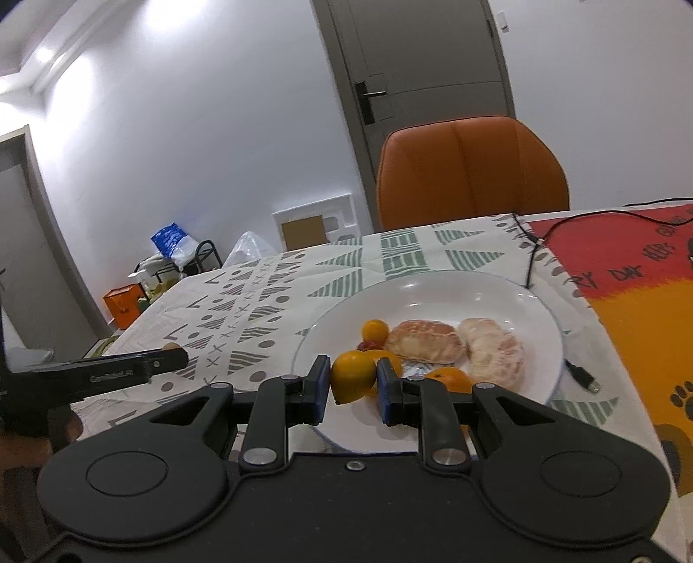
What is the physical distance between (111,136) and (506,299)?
2472 millimetres

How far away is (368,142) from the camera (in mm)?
1556

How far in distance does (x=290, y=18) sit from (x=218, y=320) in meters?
1.662

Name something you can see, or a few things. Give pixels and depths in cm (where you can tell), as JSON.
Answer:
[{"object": "plug", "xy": [583, 375], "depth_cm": 19.4}, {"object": "white plate", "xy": [498, 295], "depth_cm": 26.8}, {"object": "small orange fruit", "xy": [353, 375], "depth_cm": 12.3}, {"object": "black cable", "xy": [530, 268]}, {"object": "red-orange mat", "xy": [641, 303]}]

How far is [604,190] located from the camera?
822 millimetres

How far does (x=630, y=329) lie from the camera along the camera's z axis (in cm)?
22.0

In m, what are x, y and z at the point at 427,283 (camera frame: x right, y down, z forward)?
(0.069, -0.003, 0.309)

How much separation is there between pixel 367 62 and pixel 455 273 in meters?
1.522

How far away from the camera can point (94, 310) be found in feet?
6.821

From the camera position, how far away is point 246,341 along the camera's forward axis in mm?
350

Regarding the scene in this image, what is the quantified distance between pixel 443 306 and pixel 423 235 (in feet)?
0.721

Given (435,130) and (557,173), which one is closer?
(557,173)

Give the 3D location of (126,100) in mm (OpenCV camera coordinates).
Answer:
(-1503, -1217, 1449)

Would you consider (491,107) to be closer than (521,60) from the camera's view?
No

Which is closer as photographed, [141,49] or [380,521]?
[380,521]

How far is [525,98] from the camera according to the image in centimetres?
120.1

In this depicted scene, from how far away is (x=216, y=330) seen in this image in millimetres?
394

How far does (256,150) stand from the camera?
1620mm
